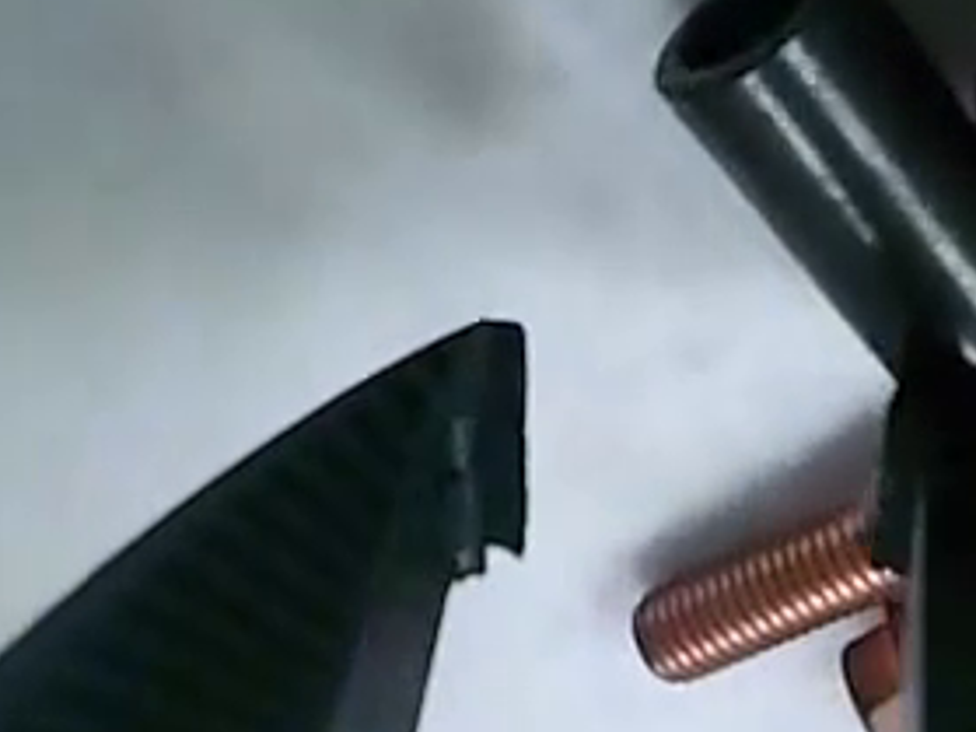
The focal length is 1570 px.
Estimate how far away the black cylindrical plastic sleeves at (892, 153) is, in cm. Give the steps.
Physical size ≈ 1.8 cm
Edge pixels: (780, 244), (957, 102)
Apparent size = sqrt((957 - 780)^2 + (244 - 102)^2) = 227 px
Depth = focal length * physical size / apparent size = 1570 * 1.8 / 227 = 12.4 cm
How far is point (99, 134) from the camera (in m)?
0.134
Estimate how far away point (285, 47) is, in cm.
13.1
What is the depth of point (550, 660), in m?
0.161
